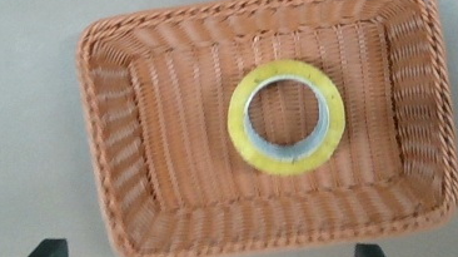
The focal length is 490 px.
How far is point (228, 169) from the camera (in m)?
0.528
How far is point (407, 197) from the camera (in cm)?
49.8
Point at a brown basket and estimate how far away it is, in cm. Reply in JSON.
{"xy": [182, 199], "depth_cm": 53.2}
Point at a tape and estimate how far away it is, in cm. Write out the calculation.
Location: (282, 159)
Endpoints: (228, 117), (344, 117)
Apparent size = 344 - 228 = 116 px
True size: about 11.3 cm
Depth = focal length * true size / apparent size = 490 * 11.3 / 116 = 47.7 cm
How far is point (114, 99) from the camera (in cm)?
49.3
